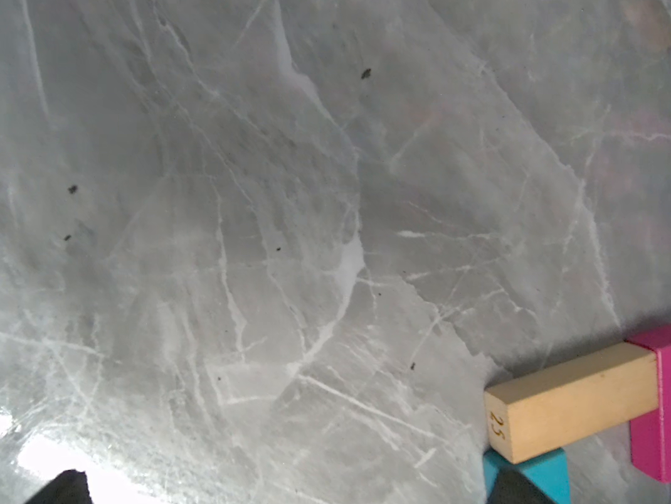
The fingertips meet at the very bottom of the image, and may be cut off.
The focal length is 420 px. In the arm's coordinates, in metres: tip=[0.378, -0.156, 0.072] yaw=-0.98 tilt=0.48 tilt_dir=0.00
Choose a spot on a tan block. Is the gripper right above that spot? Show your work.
Tan block: pixel (549, 408)
Spot straight below the gripper: (256, 388)
Error right in the image ≈ 0.116 m
Error up in the image ≈ -0.014 m
Image right, in the arm's axes = (cos(yaw), sin(yaw)) = (cos(-0.98), sin(-0.98)) = (0.557, -0.830)
Image up, in the arm's axes = (-sin(yaw), cos(yaw)) = (0.830, 0.557)
Move = error right · image right + error up · image up = 0.116 · (0.557, -0.830) + (-0.014) · (0.830, 0.557) = (0.053, -0.104) m
Goal = tip + move = (0.378, -0.156) + (0.053, -0.104) = (0.431, -0.260) m
Length of the move = √(0.053² + (-0.104)²) = 0.117 m
Lined up (within 0.02 m)? 0.117 ≥ 0.02, so no
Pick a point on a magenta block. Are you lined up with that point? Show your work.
Magenta block: pixel (670, 434)
Spot straight below the gripper: (256, 388)
Error right in the image ≈ 0.181 m
Error up in the image ≈ -0.032 m
Image right, in the arm's axes = (cos(yaw), sin(yaw)) = (cos(-0.98), sin(-0.98)) = (0.557, -0.830)
Image up, in the arm's axes = (-sin(yaw), cos(yaw)) = (0.830, 0.557)
Move = error right · image right + error up · image up = 0.181 · (0.557, -0.830) + (-0.032) · (0.830, 0.557) = (0.074, -0.168) m
Goal = tip + move = (0.378, -0.156) + (0.074, -0.168) = (0.452, -0.324) m
Length of the move = √(0.074² + (-0.168)²) = 0.184 m
Lined up (within 0.02 m)? 0.184 ≥ 0.02, so no
